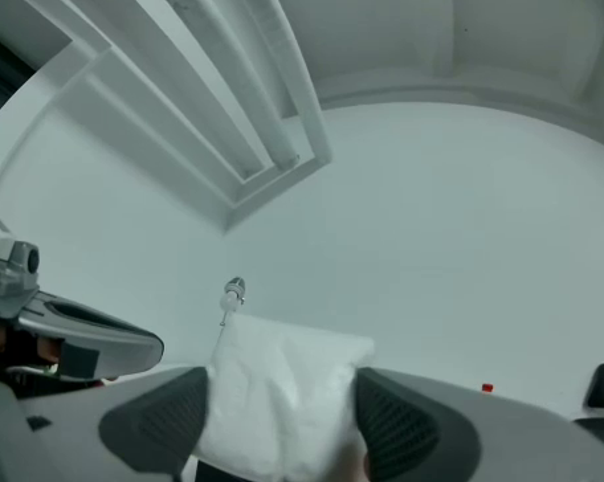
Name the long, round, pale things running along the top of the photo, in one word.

Pipes

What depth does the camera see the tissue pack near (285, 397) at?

6.9 centimeters

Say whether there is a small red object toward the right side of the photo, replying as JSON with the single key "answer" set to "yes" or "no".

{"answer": "yes"}

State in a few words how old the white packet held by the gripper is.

Can't tell from the photo.

